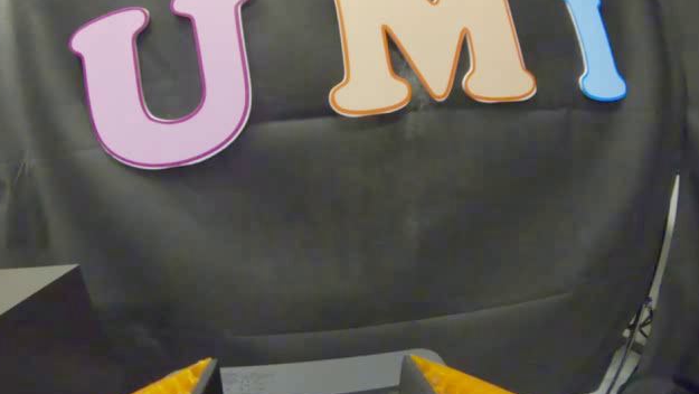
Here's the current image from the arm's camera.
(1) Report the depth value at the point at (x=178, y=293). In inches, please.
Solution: 11.7 in
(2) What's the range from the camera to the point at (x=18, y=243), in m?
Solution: 0.261 m
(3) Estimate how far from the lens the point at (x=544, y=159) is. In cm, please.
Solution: 31.5 cm
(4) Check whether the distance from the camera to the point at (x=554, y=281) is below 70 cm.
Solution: yes
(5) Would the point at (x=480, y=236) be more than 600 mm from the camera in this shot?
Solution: no
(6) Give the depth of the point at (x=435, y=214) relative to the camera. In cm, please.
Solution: 31.1 cm
